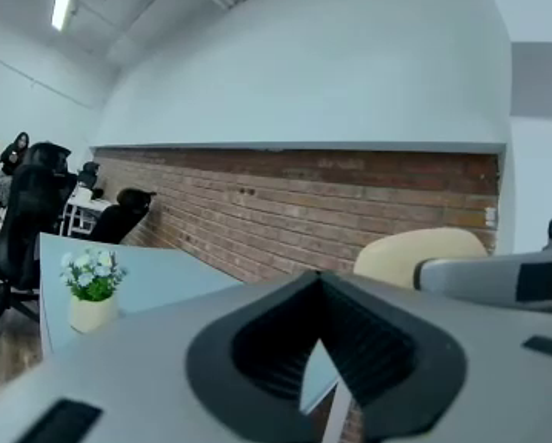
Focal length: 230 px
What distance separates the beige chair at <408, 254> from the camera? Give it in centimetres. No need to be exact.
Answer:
approx. 14 cm
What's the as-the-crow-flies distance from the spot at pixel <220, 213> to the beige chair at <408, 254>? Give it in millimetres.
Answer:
approx. 1267 mm
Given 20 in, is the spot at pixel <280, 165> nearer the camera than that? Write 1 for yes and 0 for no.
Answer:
0
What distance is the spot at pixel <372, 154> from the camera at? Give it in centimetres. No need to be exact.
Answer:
approx. 83 cm
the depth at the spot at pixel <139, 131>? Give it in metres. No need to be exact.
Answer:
approx. 2.05 m
